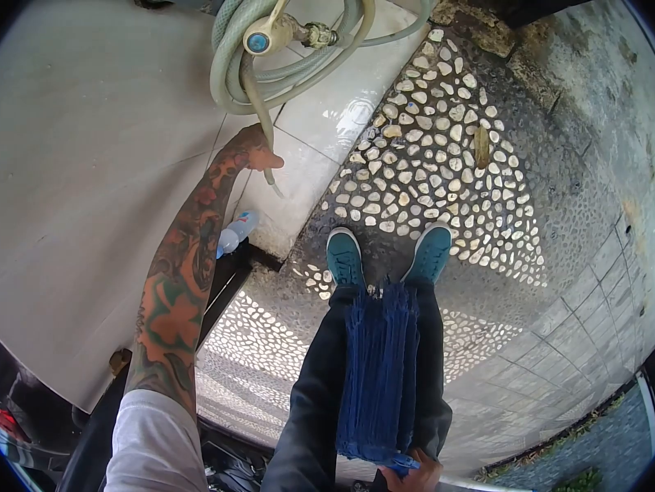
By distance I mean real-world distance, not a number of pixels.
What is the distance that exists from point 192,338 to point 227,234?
0.483 meters

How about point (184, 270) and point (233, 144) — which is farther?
point (233, 144)

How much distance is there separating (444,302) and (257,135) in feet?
2.532

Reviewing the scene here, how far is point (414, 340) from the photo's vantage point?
453 millimetres

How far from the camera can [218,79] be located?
19.8cm

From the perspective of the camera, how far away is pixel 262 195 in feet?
2.485

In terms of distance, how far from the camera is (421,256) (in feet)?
2.176

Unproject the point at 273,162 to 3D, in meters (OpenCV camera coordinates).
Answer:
(-0.093, -0.142, 0.405)

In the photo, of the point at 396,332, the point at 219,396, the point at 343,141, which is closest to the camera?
the point at 396,332

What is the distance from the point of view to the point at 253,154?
343 mm

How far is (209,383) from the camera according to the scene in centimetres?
146.6

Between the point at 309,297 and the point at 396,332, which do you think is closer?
the point at 396,332

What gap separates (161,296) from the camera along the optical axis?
0.211 meters

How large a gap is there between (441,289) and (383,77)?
668 mm

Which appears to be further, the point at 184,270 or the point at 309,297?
the point at 309,297

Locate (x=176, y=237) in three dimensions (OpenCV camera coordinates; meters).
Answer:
(-0.169, -0.010, 0.245)

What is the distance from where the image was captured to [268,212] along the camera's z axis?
2.589 feet

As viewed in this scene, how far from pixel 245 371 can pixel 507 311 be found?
1.342 meters

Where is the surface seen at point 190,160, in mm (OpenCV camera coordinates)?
(-238, -147, 372)

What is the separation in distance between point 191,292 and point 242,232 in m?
0.502

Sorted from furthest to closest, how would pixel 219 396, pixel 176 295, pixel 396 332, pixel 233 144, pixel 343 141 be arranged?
pixel 219 396 > pixel 343 141 > pixel 396 332 > pixel 233 144 > pixel 176 295

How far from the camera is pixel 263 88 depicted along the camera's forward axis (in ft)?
1.020

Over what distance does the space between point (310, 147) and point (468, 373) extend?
47.27 inches
